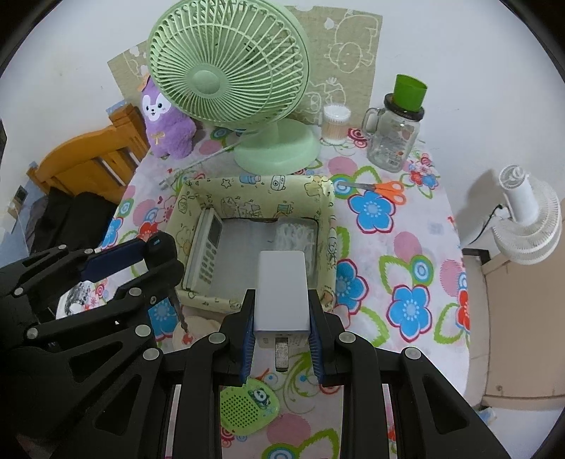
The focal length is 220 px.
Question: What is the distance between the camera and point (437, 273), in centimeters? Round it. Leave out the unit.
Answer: 28

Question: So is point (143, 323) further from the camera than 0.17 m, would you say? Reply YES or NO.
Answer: NO

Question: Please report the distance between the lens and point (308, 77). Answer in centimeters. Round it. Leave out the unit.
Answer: 19

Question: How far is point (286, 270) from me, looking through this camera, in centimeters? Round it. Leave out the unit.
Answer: 11

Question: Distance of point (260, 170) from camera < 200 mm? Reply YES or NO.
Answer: NO

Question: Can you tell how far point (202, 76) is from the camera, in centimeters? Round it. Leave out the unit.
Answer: 17

